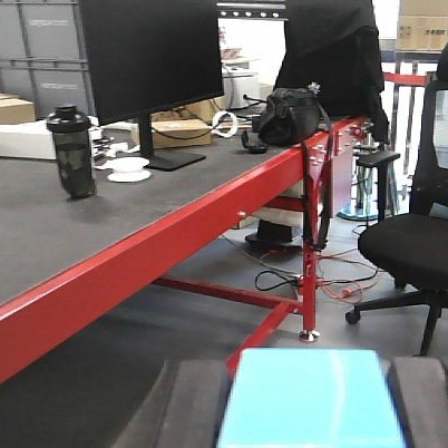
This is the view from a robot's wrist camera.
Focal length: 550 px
### how far away is the dark bottle at pixel 69,125 from the camera in this shot
Options: 74.4 centimetres | 117.8 centimetres | 186.5 centimetres | 295.4 centimetres
117.8 centimetres

### depth of the monitor at pixel 152,50
Options: 142.9 centimetres | 93.4 centimetres
142.9 centimetres

### how far apart the light-blue block at pixel 312,446 and the dark bottle at pixel 69,125
Options: 123.8 centimetres | 177.4 centimetres | 60.2 centimetres | 86.3 centimetres
123.8 centimetres

### Longest visible extent of the dark bottle at pixel 69,125?
Options: 10.4 centimetres | 20.0 centimetres
20.0 centimetres

